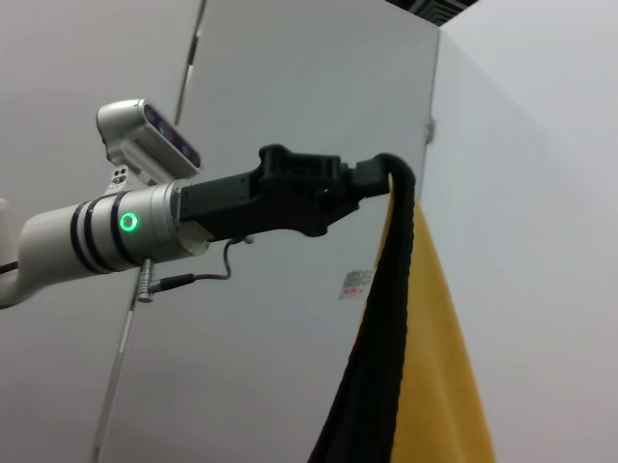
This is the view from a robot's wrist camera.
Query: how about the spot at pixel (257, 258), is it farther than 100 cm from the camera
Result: No
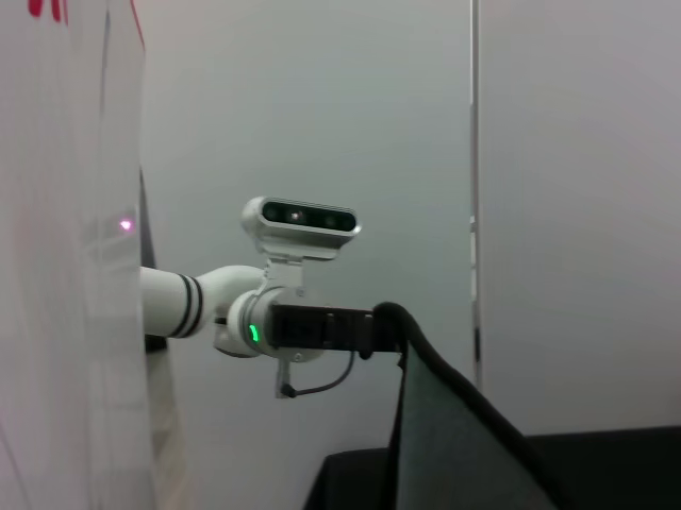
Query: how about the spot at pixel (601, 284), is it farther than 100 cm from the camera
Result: No
